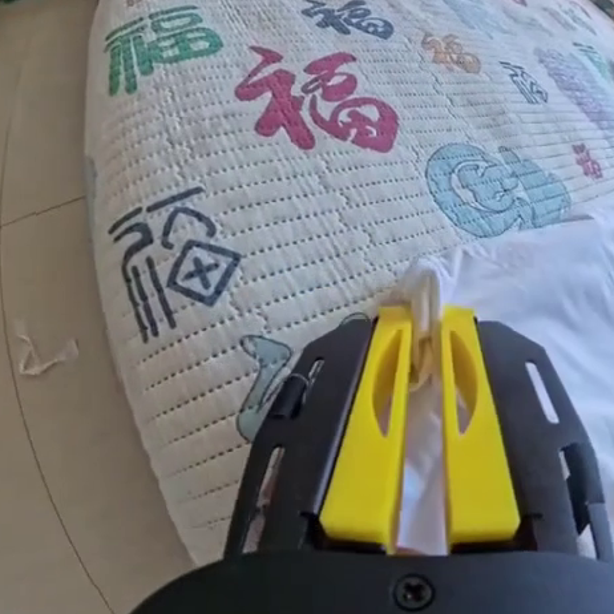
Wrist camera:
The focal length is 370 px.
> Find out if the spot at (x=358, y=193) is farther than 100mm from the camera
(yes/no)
Yes.
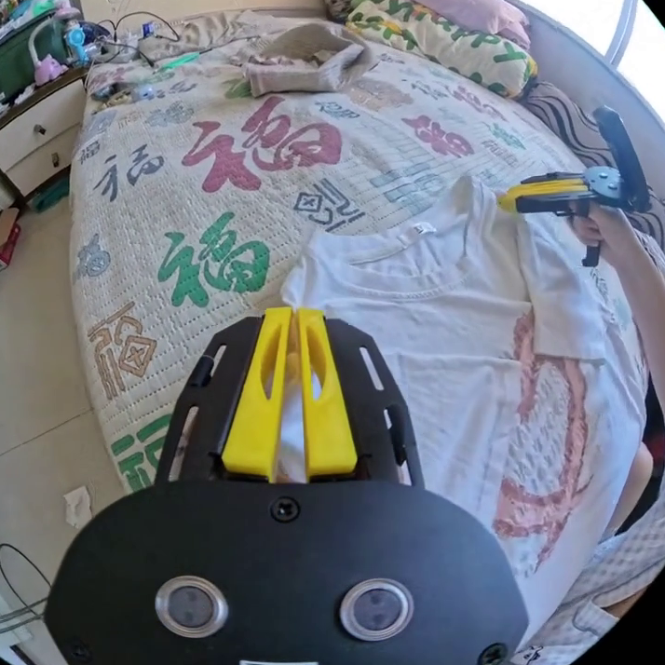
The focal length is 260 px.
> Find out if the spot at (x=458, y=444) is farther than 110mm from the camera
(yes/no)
Yes.
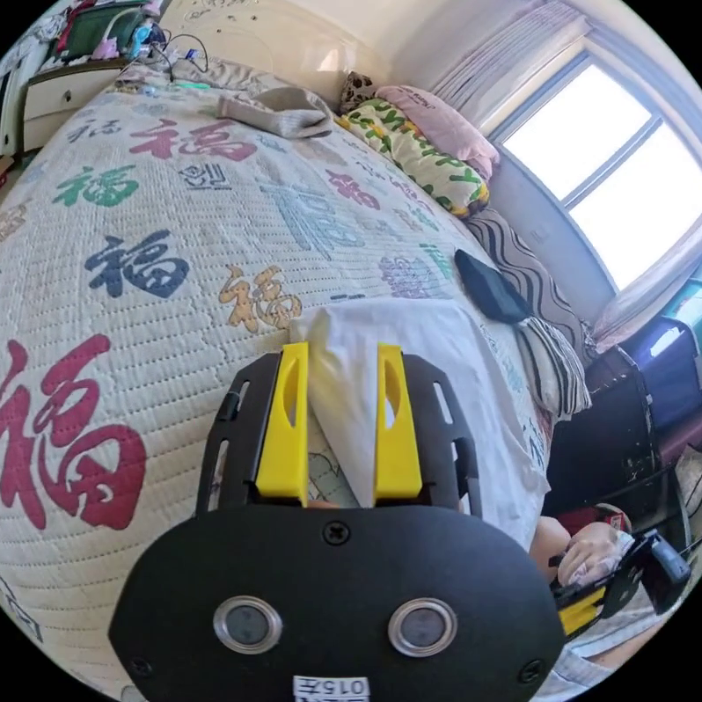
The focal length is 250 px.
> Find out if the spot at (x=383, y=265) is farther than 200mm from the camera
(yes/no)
Yes.
